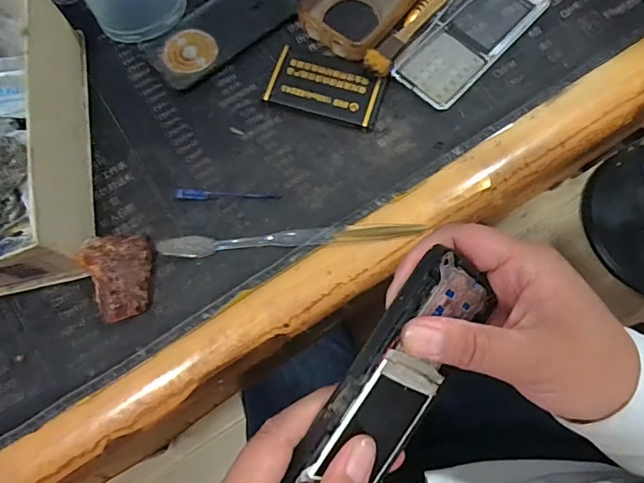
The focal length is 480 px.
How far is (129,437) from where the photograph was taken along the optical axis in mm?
287

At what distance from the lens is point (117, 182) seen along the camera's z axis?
0.327 m

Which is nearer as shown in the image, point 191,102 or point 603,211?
point 191,102

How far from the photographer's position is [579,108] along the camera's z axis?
0.327 metres

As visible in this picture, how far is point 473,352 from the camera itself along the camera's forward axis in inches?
7.98

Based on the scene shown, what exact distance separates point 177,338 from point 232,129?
0.143 m

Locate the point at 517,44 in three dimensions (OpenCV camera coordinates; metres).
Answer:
(0.144, -0.145, 0.341)

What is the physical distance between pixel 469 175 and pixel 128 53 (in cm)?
25.7

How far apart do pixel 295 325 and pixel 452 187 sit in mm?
136

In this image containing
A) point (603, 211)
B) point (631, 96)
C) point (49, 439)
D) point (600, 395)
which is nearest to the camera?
point (600, 395)

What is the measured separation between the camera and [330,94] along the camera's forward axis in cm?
32.7

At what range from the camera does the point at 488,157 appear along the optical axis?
1.043ft

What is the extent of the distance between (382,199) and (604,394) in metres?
0.169

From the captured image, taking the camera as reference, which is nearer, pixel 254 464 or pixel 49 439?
pixel 254 464

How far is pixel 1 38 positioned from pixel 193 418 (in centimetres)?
28.2

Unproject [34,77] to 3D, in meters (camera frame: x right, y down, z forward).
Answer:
(-0.167, -0.096, 0.290)

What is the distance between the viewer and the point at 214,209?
0.317 metres

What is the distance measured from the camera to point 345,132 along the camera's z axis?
1.064 ft

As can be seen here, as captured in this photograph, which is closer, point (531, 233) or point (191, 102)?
point (191, 102)

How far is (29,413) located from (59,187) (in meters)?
0.132

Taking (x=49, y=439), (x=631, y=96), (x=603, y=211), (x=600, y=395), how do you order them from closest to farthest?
(x=600, y=395), (x=49, y=439), (x=631, y=96), (x=603, y=211)

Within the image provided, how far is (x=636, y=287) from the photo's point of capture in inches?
39.59

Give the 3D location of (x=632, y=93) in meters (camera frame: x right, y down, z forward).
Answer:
(0.225, -0.107, 0.331)
